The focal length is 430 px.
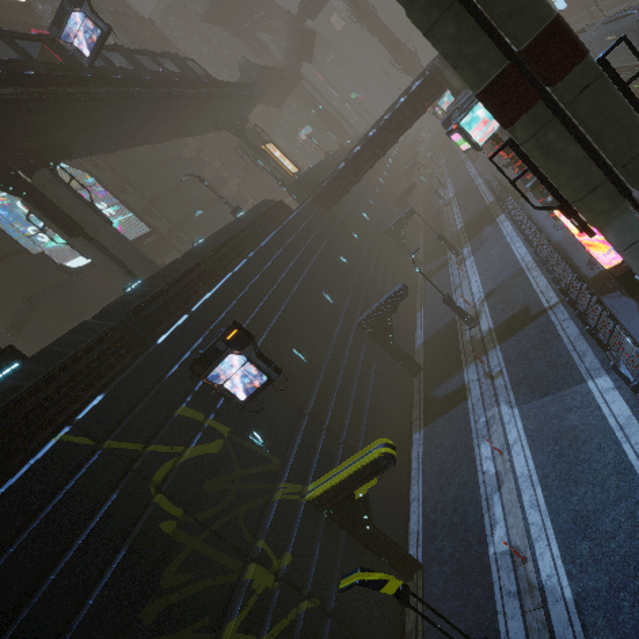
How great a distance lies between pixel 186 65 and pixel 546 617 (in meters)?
39.5

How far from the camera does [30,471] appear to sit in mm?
10146

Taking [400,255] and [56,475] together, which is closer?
[56,475]

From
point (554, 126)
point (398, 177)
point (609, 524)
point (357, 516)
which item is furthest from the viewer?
point (398, 177)

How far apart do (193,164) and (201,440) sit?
40.2 metres

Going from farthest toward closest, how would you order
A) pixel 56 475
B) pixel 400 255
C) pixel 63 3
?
pixel 400 255, pixel 63 3, pixel 56 475

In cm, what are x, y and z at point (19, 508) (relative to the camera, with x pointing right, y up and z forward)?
(-615, -386, 964)

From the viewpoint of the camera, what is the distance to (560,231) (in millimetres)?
24102

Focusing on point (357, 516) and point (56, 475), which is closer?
point (56, 475)

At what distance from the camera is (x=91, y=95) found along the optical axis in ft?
74.6

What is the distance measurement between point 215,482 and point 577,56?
14267mm

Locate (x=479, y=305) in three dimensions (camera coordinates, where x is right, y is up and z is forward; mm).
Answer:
(9786, 868, 25780)

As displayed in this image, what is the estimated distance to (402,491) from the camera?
1889cm

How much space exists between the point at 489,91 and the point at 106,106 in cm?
2238

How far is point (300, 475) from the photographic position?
1530cm

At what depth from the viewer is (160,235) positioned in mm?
36772

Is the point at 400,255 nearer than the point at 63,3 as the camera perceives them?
No

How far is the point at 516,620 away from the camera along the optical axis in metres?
11.7

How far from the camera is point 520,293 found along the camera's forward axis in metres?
23.0

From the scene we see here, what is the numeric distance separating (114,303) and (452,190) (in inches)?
1883

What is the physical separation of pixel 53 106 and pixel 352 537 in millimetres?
22783

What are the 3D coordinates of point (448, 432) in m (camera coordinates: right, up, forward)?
(5.91, -5.06, 19.69)

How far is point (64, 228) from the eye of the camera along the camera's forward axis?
2017cm
